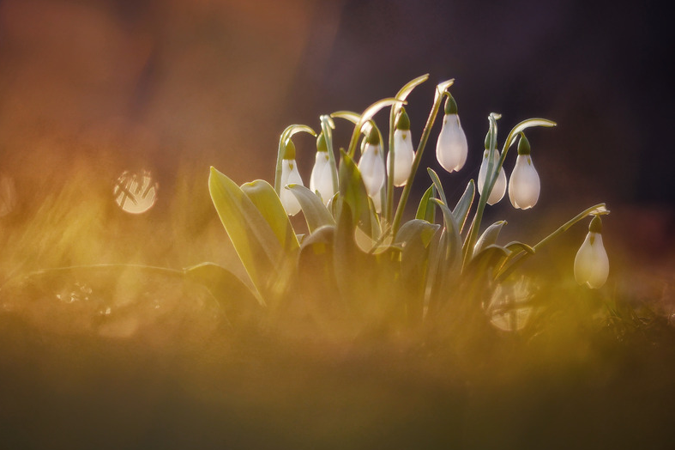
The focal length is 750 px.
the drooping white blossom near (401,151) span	2.5 cm
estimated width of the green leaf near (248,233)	1.3 cm
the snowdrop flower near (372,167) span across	0.8 cm
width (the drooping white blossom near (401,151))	0.9 cm
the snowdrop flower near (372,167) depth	23.8 cm
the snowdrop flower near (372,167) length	2.7 cm
